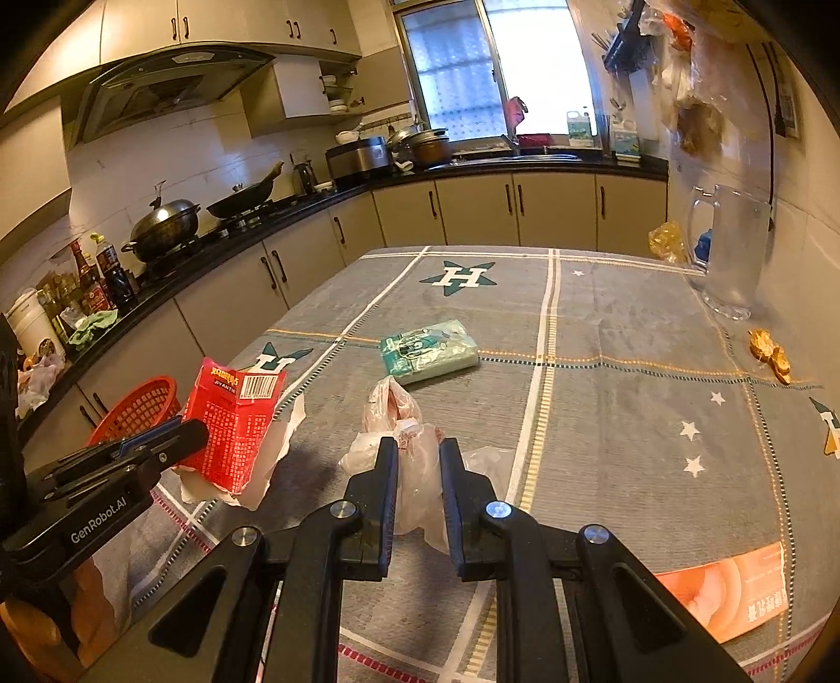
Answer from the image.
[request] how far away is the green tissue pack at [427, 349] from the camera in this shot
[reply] 0.261 m
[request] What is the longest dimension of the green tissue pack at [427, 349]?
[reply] 0.076 m
